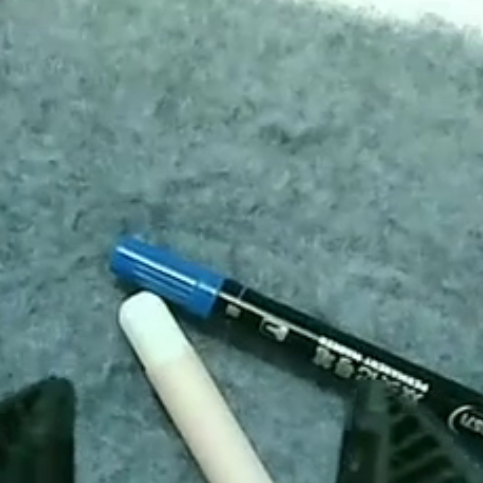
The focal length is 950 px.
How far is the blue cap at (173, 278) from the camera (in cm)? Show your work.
Real span ≈ 2.5 cm
Endpoints: (112, 251), (216, 298)
Span in the image = √((216 - 112)² + (298 - 251)²) = 114 px
Depth = focal length × real span / span in the image = 950 × 2.5 / 114 = 20.8 cm
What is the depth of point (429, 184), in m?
0.209
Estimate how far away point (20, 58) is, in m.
0.227
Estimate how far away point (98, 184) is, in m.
0.221
